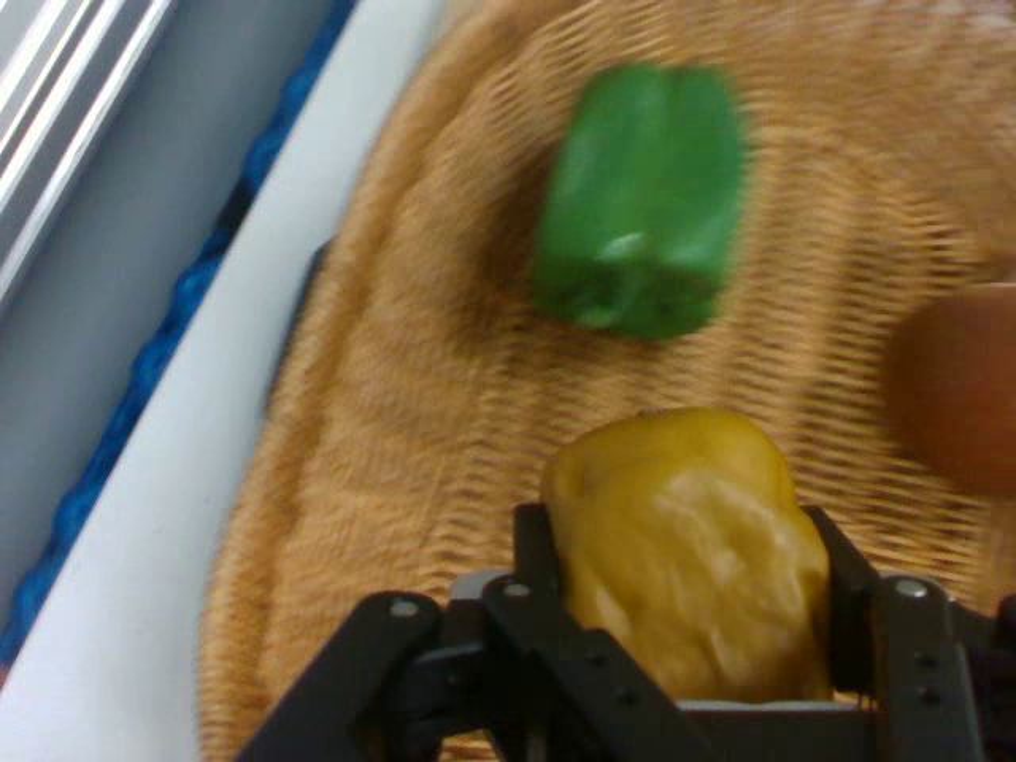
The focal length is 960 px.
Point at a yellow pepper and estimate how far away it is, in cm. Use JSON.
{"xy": [691, 548], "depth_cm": 15.2}
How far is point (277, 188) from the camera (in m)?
0.388
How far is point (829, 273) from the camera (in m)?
0.344
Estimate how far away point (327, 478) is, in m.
0.301
